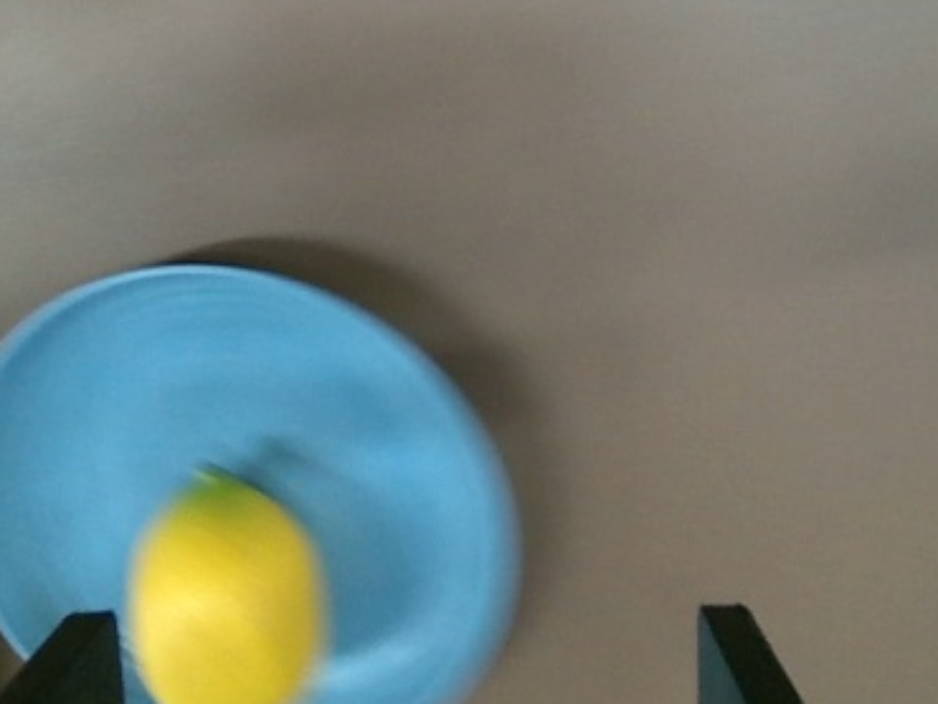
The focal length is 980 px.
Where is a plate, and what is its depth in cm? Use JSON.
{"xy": [399, 416], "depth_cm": 33.4}
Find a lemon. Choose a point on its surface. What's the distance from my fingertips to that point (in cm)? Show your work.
Where the fingertips would meet: pixel (413, 621), depth ≈ 16.4 cm
Lemon: pixel (224, 603), depth ≈ 30.2 cm
Forward = object depth - fingertip depth = 30.2 - 16.4 = 13.8 cm
Right of the fingertips ≈ -6.8 cm
Down from the fingertips ≈ 4.5 cm
Distance = √(forward² + right² + down²) = √(13.8² + (-6.8)² + 4.5²) = 16.0 cm
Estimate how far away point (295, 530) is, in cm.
34.1
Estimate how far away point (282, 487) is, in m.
0.348
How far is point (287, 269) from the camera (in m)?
0.339
